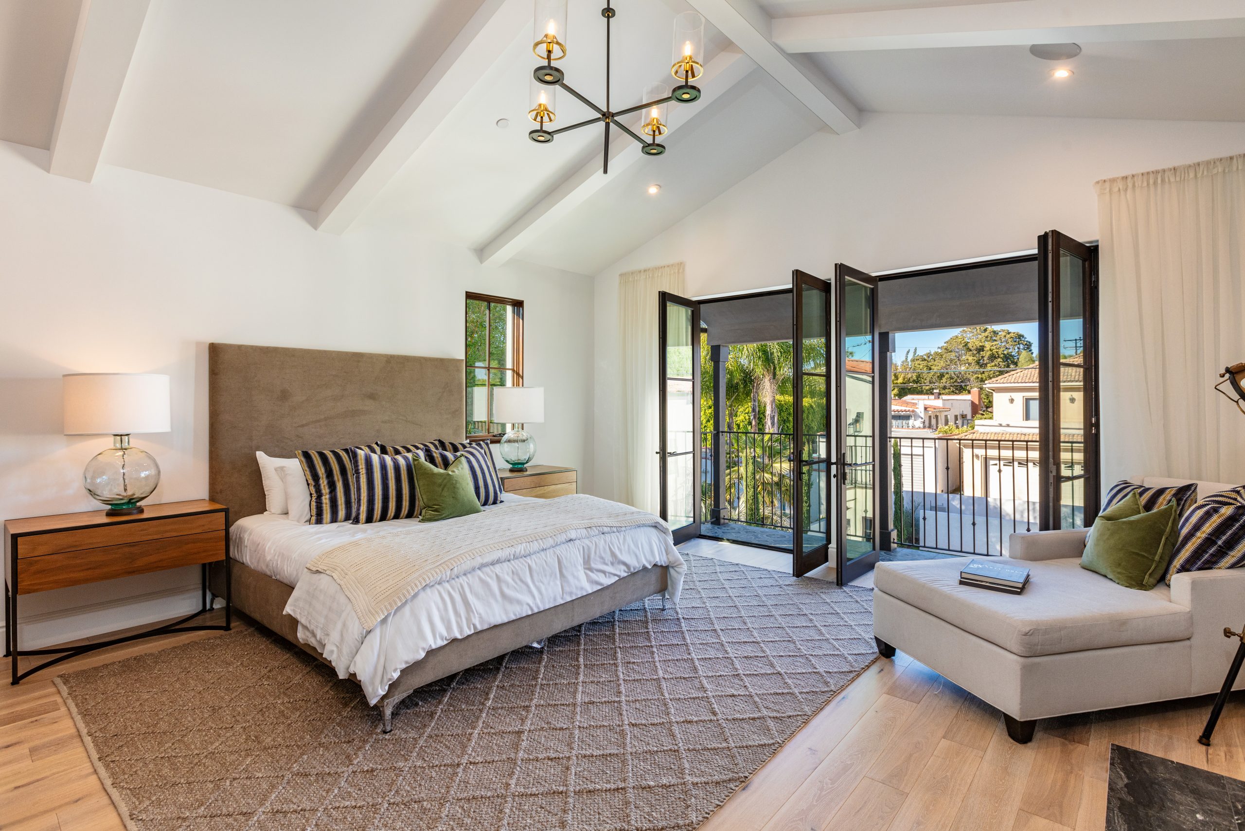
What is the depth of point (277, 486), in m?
3.635
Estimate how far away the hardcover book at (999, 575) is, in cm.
260.0
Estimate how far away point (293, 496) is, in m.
3.492
